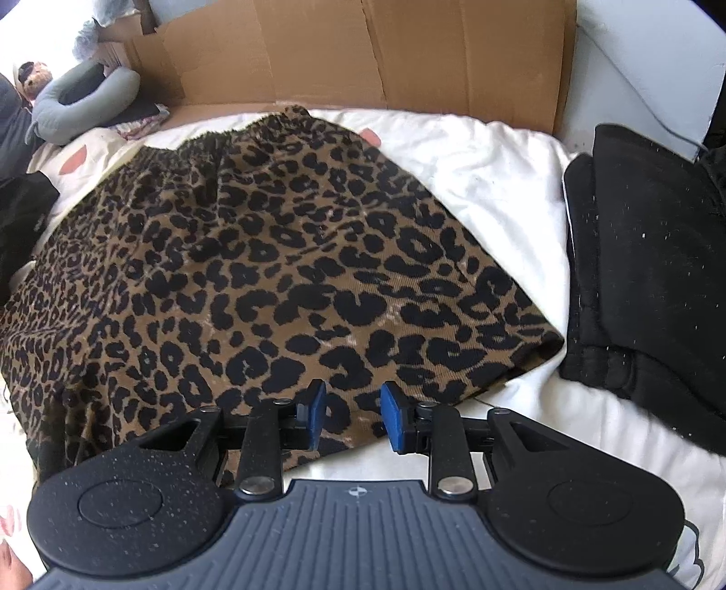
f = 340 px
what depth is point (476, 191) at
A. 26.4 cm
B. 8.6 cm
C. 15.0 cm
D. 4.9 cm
A
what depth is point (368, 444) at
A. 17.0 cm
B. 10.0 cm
A
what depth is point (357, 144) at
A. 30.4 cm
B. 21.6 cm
A
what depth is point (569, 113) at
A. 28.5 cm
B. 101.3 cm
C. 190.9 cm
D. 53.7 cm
A
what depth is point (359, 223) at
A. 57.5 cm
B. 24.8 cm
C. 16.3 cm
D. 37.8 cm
B
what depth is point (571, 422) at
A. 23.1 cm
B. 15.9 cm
B
